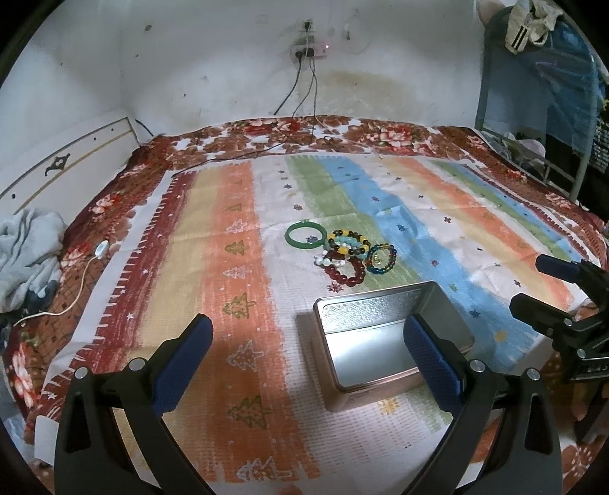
Q: Is it the case that the striped cloth near (228, 267) is closer to the camera than the open metal tin near (324, 343)?
A: No.
Q: the spot at pixel (421, 210) further than 700 millimeters from cam
A: No.
Q: Not the pixel distance, the real one: how far is the wall socket near (308, 50) from the open metal tin near (324, 343)?
A: 1131 millimeters.
Q: How far is the wall socket near (308, 50) from where the picture was taken?
A: 755 millimeters.
Q: Which is more close to camera, the spot at pixel (306, 207) or the spot at pixel (320, 151)?
A: The spot at pixel (306, 207).
Q: How far does the camera sit from the spot at pixel (176, 91)?
A: 833 millimeters.
